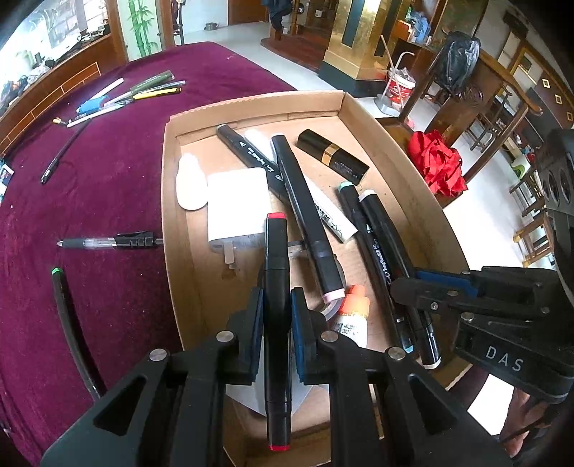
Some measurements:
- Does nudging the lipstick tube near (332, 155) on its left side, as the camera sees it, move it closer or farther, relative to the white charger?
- Farther
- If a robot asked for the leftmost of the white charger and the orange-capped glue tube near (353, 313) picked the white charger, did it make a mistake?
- No
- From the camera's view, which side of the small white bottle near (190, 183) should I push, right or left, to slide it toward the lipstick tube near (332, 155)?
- Left
